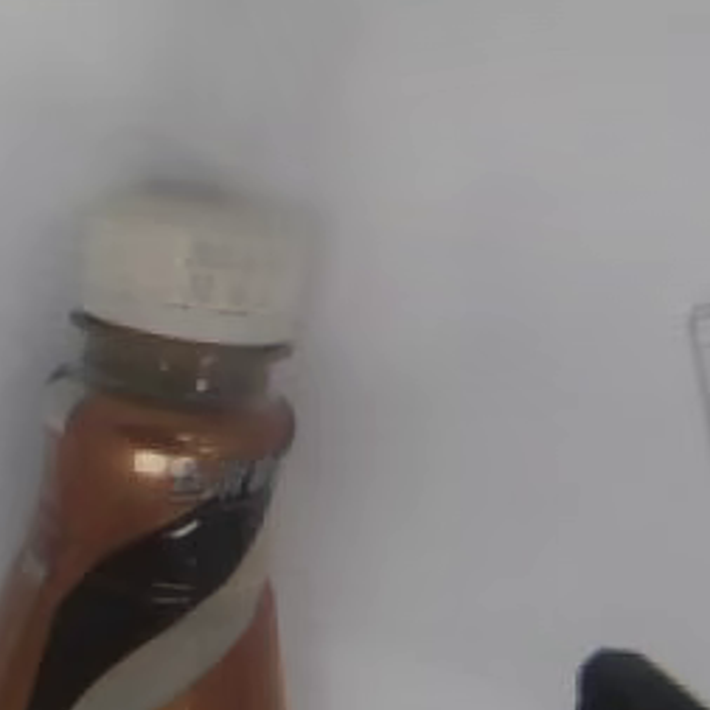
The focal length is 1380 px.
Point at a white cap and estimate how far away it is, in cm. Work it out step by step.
Location: (183, 262)
Opposite edges: (86, 248), (300, 278)
Size in the image = sqrt((300 - 86)**2 + (278 - 248)**2) = 216 px
True size ~ 3.1 cm
Depth = focal length * true size / size in the image = 1380 * 3.1 / 216 = 19.8 cm
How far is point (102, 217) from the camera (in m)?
0.196
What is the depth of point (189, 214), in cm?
19.2
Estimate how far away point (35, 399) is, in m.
0.233
